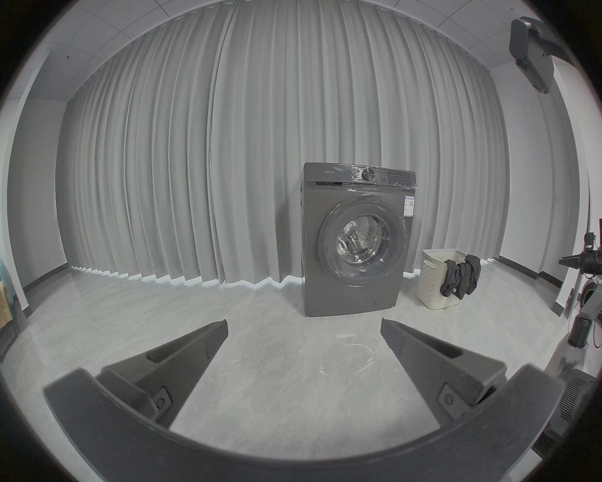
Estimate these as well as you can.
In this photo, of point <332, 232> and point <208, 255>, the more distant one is point <208, 255>.
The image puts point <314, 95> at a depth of 97.0 cm.
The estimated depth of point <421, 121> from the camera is 97.5 cm.
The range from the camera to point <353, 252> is 89.8 cm.
